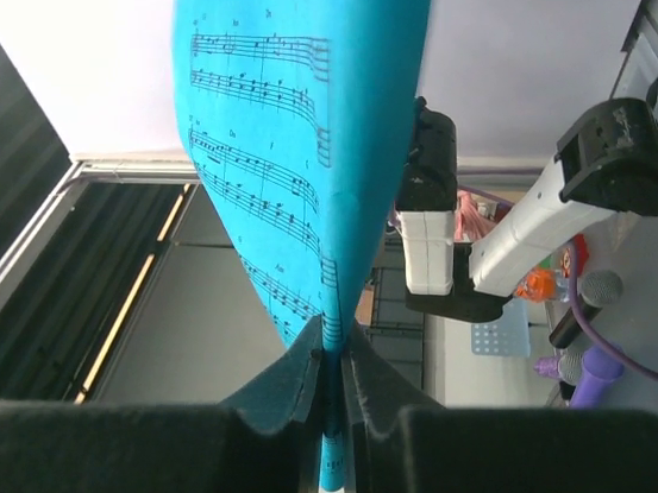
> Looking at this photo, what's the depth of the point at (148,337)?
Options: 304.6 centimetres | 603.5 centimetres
304.6 centimetres
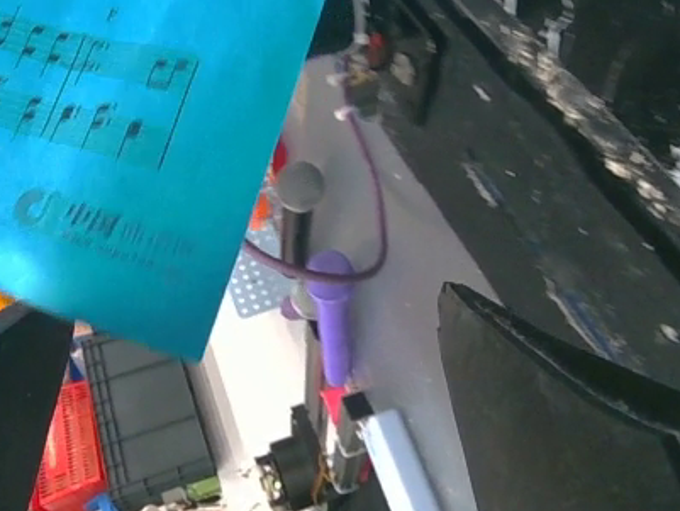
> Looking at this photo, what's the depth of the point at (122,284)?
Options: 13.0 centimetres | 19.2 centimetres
13.0 centimetres
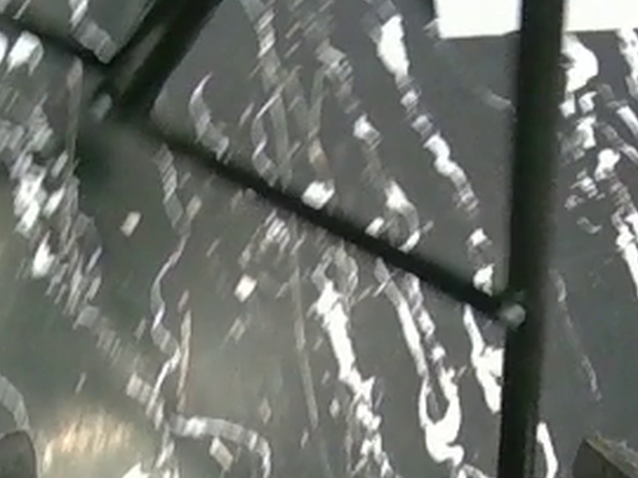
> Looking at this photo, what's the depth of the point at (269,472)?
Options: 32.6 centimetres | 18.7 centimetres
32.6 centimetres
